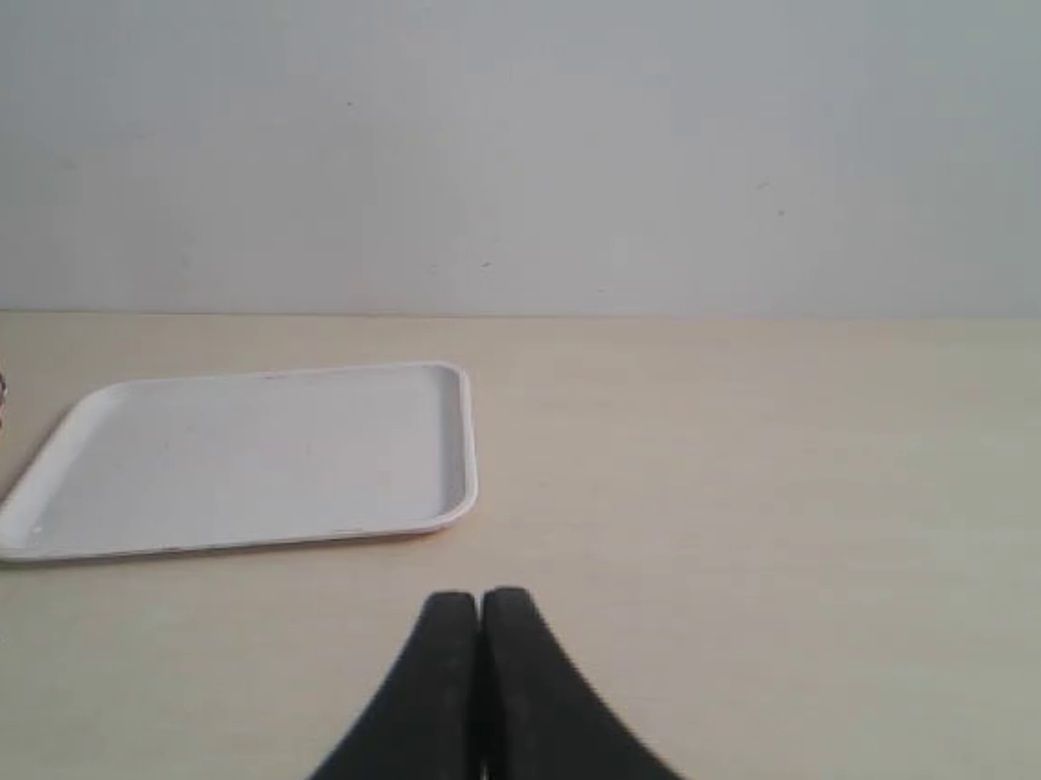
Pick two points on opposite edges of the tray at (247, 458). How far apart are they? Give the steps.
True size ≈ 26.6 cm
Edge pixels: (21, 476), (473, 444)
Apparent size = √((473 − 21)² + (476 − 444)²) = 453 px
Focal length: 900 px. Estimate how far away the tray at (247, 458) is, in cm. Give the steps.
Depth = focal length × true size / apparent size = 900 × 26.6 / 453 = 52.8 cm
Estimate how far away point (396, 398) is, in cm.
60.7
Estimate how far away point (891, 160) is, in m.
0.612
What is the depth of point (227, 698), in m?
0.386
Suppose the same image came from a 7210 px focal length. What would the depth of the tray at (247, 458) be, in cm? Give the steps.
Depth = focal length × true size / apparent size = 7210 × 26.6 / 453 = 423.4 cm
